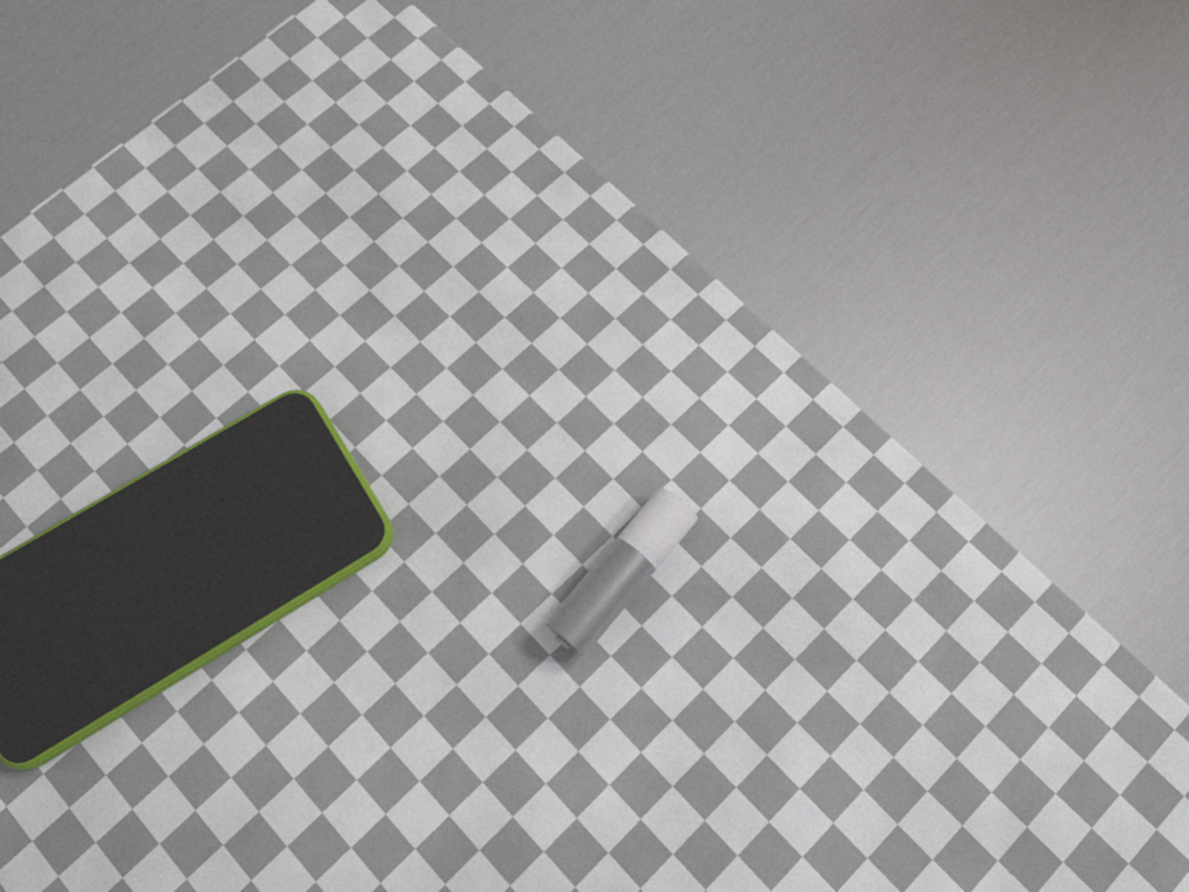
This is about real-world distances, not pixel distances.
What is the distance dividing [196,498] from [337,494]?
5.2cm

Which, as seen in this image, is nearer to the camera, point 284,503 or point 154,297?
point 284,503

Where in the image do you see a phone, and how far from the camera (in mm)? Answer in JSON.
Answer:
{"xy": [176, 572], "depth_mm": 369}

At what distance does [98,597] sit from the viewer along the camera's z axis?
1.204 ft

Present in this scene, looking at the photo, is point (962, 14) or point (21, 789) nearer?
point (21, 789)

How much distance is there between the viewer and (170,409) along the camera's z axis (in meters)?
0.397

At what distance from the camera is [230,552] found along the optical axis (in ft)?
1.218

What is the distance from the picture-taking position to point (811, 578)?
0.375 metres

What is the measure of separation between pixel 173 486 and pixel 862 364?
1019mm

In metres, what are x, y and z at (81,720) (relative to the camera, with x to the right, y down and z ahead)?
(-0.179, 0.095, 0.354)

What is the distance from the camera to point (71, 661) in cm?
36.0

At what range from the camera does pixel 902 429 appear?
1.240m

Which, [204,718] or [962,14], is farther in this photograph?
[962,14]

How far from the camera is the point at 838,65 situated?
1394mm

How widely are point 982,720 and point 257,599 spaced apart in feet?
0.859

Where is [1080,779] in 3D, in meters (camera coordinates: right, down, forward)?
(0.169, 0.116, 0.353)

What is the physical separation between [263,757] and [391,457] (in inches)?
4.59

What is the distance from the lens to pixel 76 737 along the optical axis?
354mm
